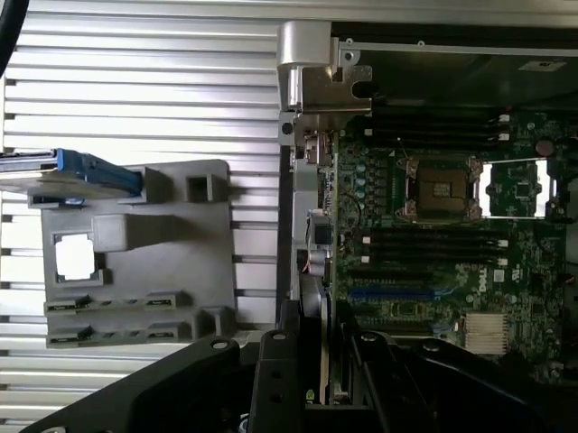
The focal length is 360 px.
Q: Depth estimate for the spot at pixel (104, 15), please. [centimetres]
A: 41.7
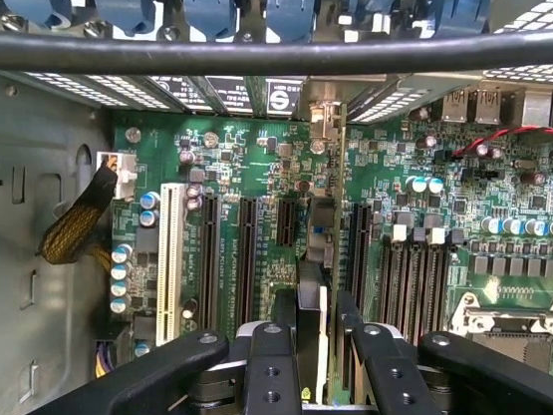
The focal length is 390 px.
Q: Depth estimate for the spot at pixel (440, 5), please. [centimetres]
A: 9.1
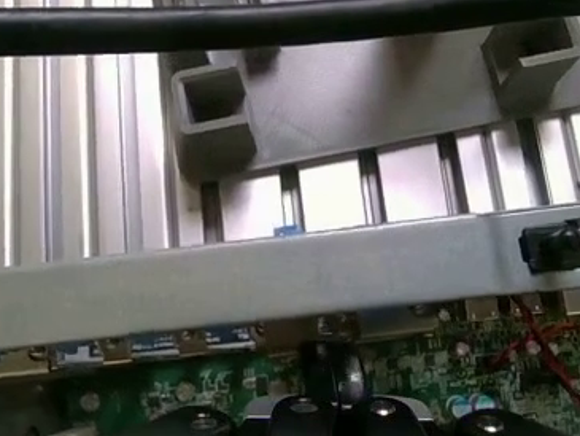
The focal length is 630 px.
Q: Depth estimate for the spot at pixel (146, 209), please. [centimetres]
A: 30.8
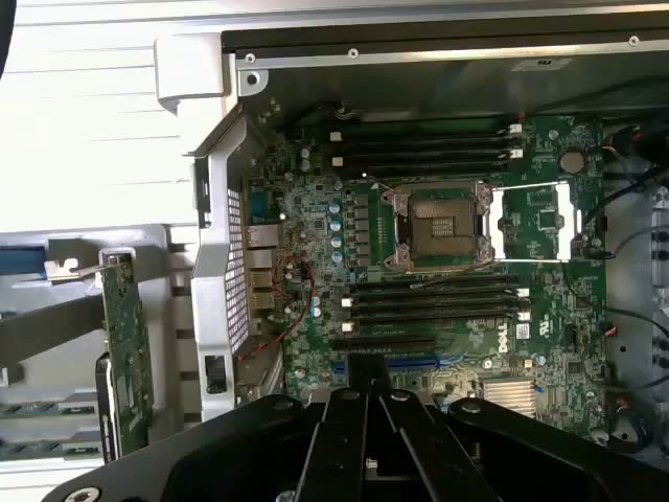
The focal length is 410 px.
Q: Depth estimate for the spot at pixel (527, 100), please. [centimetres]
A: 30.6
